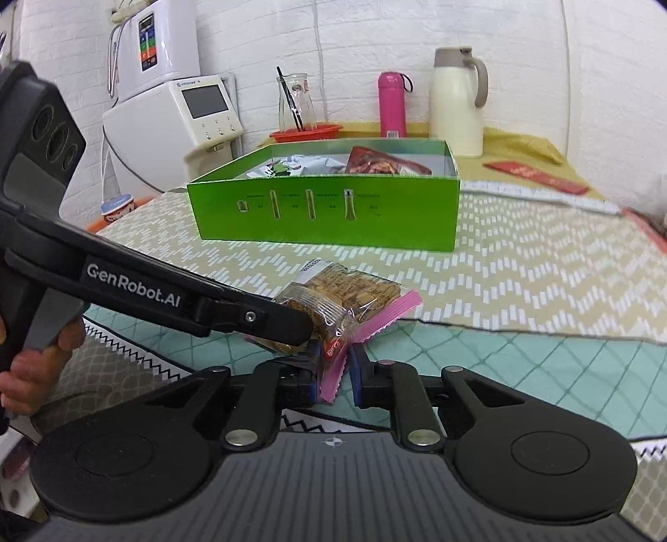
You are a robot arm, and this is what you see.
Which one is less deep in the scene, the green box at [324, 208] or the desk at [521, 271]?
desk
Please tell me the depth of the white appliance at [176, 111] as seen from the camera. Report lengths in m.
0.656
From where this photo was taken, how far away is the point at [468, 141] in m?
0.595
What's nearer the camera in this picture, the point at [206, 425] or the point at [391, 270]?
point at [206, 425]
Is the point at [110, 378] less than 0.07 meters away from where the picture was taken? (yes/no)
No
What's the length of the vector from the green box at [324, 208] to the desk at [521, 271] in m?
0.179
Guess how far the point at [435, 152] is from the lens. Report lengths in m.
0.400
